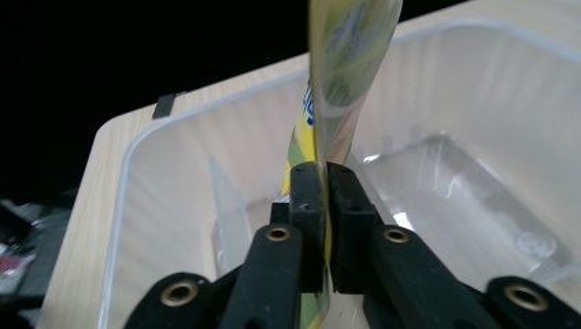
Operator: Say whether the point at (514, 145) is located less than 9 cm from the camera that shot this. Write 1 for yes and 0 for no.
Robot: 0
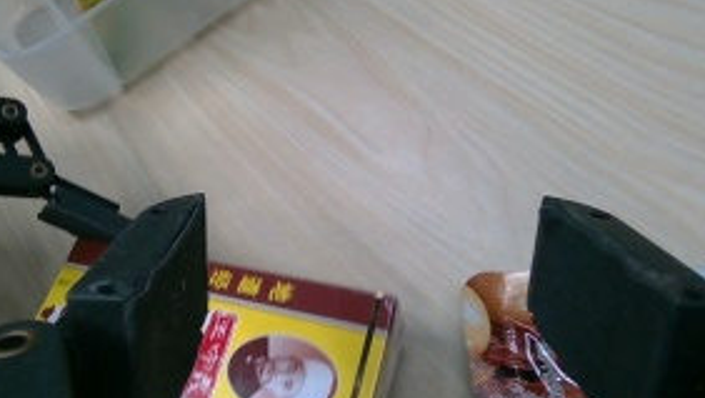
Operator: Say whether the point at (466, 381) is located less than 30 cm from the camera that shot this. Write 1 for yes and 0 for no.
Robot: 1
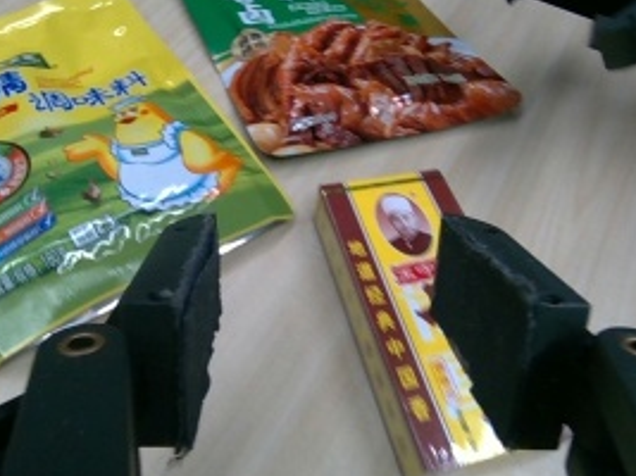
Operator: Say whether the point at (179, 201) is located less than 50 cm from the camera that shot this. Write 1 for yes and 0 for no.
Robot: 1
